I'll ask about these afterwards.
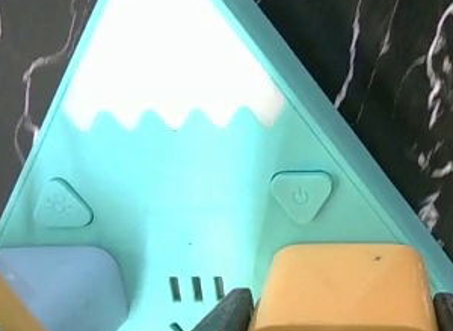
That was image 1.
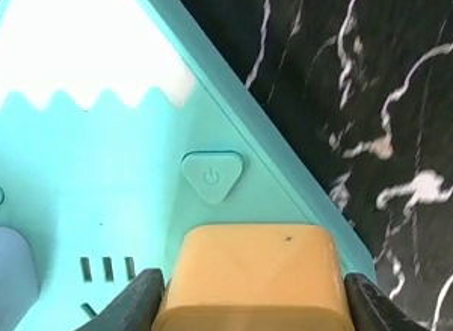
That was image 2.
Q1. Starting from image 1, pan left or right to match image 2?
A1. right

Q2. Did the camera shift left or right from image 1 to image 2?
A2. right

